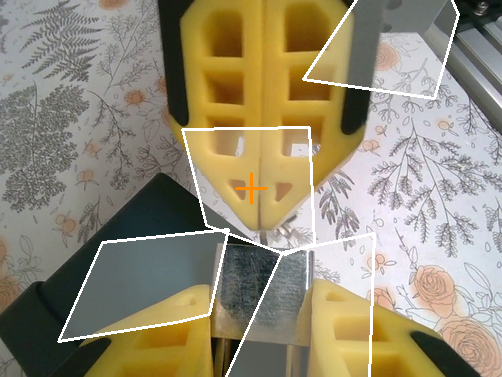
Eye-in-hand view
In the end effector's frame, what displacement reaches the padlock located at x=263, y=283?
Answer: right 1 millimetre, up 12 millimetres, back 5 millimetres
